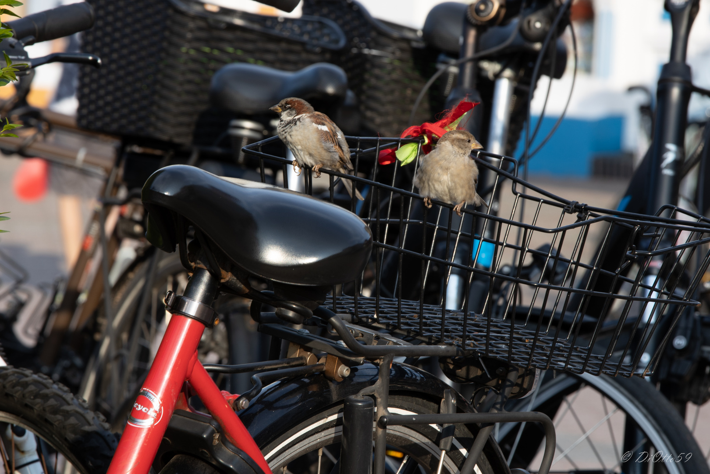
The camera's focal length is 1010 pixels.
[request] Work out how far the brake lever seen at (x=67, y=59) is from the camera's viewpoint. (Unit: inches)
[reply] 53.6 in.
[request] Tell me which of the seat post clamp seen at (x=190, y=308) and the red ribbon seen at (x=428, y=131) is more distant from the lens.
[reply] The red ribbon.
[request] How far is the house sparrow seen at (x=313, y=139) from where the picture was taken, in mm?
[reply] 1285 mm.
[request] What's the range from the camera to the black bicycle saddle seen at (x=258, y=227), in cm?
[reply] 100.6 cm.
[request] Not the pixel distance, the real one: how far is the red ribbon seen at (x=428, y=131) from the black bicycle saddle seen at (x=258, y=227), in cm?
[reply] 32.5 cm.
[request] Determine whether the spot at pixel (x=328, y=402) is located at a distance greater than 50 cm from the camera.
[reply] Yes.
